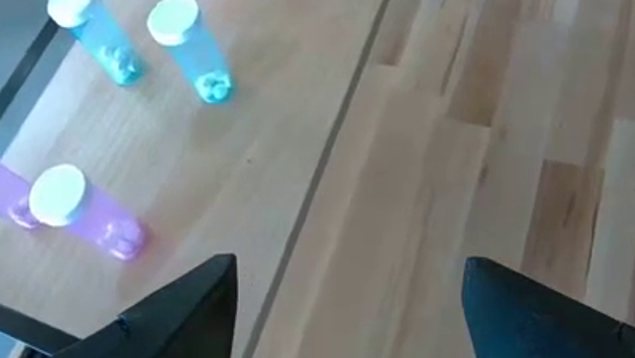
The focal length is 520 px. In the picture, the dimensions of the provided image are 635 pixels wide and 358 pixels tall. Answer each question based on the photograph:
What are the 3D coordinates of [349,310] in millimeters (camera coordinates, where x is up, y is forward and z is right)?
(-97, 379, 23)

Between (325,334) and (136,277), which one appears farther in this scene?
(325,334)

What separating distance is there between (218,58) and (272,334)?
20.8 centimetres

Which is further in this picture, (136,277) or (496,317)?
(136,277)

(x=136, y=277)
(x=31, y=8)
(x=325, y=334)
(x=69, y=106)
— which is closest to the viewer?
(x=136, y=277)

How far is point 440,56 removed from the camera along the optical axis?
461 mm

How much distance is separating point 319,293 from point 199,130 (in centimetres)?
16.4

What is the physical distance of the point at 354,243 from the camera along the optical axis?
0.401 m

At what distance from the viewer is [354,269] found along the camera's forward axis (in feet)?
1.287

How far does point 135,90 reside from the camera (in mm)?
315

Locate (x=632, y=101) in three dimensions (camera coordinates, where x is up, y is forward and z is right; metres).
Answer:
(0.060, 0.405, 0.246)

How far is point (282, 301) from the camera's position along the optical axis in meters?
0.392

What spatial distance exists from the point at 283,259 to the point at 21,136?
0.193m

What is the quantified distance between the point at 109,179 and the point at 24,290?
0.238ft

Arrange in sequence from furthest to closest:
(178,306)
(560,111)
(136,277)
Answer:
(560,111) → (136,277) → (178,306)

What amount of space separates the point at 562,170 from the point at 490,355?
0.339 m

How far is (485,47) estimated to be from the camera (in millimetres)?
455

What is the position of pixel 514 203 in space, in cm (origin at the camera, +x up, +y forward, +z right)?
(-1.9, 38.9, 14.8)

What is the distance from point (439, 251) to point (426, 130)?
0.105 meters

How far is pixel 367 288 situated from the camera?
0.384m

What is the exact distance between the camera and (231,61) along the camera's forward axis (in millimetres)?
309

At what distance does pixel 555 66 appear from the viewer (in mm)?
433

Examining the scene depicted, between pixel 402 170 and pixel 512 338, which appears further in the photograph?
pixel 402 170
